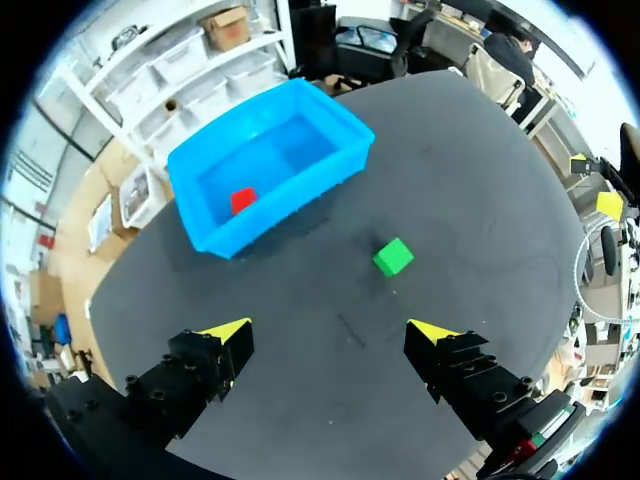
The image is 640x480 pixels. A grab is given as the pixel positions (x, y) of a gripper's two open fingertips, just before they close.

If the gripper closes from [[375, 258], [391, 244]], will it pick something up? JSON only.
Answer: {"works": false, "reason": "too_narrow"}

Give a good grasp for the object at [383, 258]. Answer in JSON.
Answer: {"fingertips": [[371, 246], [407, 270]]}

